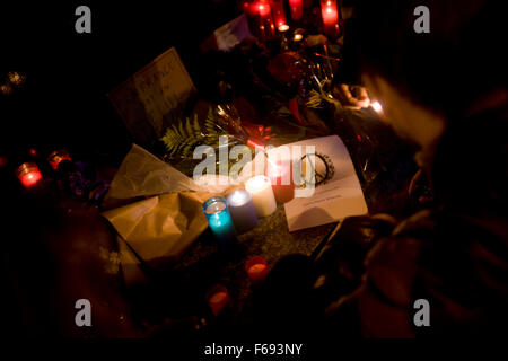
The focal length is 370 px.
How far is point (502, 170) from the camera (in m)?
0.41
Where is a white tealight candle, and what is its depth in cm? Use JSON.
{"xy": [262, 195], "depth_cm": 74.7}
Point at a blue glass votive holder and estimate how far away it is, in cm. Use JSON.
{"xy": [220, 221], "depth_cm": 68.2}
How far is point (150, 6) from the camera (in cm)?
107.7
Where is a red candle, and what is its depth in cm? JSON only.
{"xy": [281, 181], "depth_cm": 76.5}
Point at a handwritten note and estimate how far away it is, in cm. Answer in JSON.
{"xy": [154, 96], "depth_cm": 98.5}
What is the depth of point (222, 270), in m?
0.70
